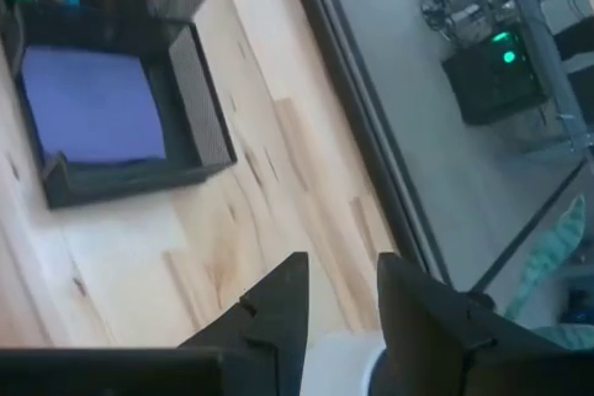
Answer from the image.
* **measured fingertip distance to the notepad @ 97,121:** 21.5 cm
